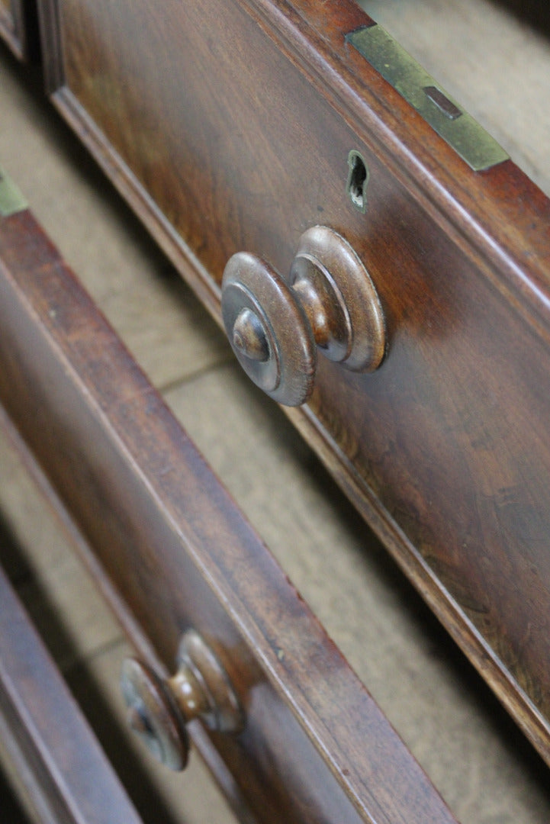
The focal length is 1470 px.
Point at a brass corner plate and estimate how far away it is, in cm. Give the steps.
Pixel: (428, 97)
Opposite edges: (355, 30), (494, 165)
Apparent size = √((494 − 355)² + (165 − 30)²) = 194 px
True size ≈ 5.8 cm
Distance = focal length × true size / apparent size = 1470 × 5.8 / 194 = 43.9 cm
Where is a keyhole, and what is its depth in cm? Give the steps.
Pixel: (357, 181)
Opposite edges: (354, 149), (360, 211)
Apparent size = √((360 − 354)² + (211 − 149)²) = 62 px
True size ≈ 2.0 cm
Distance = focal length × true size / apparent size = 1470 × 2.0 / 62 = 47.4 cm
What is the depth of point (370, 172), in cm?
45.7
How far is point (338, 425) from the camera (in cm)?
55.1
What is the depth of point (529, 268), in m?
0.407
